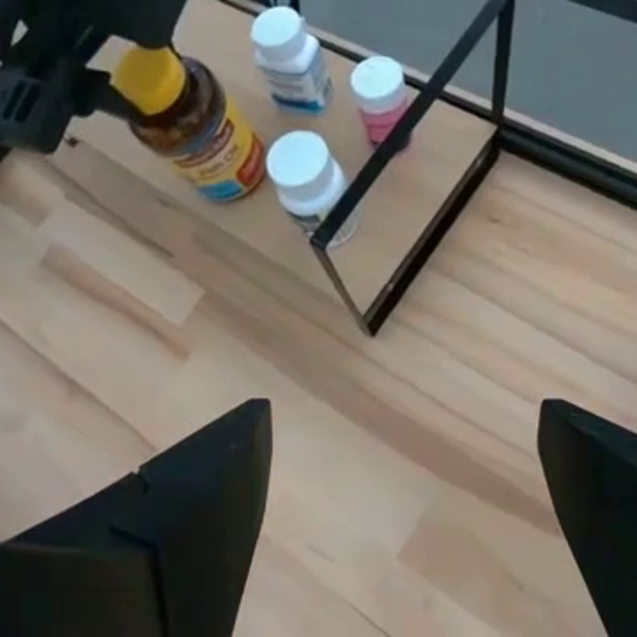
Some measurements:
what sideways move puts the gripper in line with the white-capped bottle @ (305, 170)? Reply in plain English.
Roughly 0.046 m to the left.

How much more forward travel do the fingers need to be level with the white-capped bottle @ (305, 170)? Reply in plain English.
Approximately 0.301 m.

